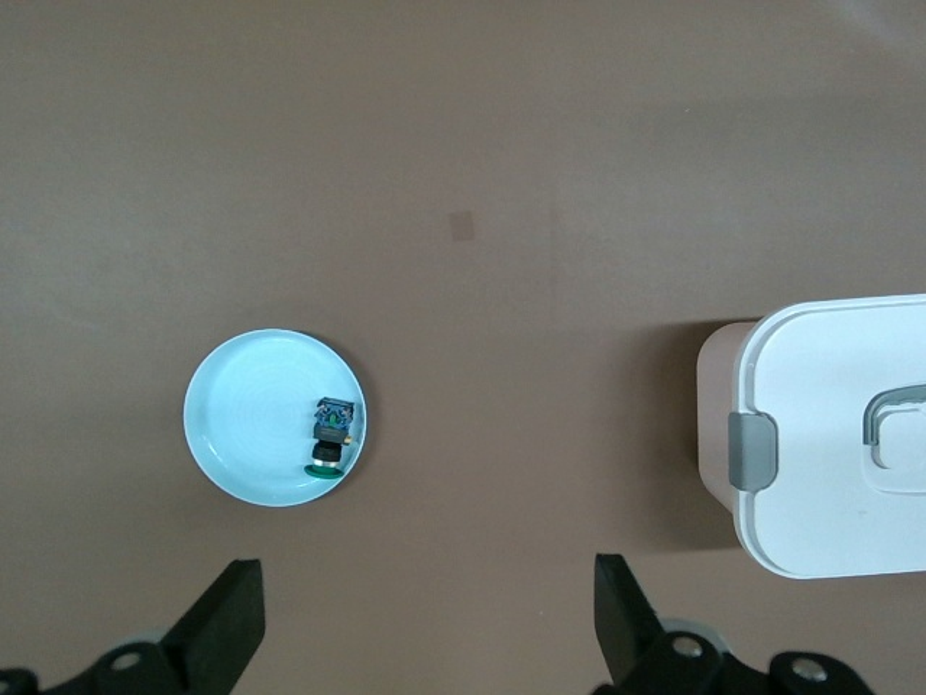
Looking at the picture, what's the actual width of the light blue plate at (246, 420), in inches? -> 7.4 in
Compute the norm of the vector from the white lidded box at (839, 433) to the light blue plate at (246, 420). (Unit: inches) -> 21.9 in
Next: the small blue-teal switch at (334, 430) or the white lidded box at (839, 433), which is closer to the camera? -> The white lidded box
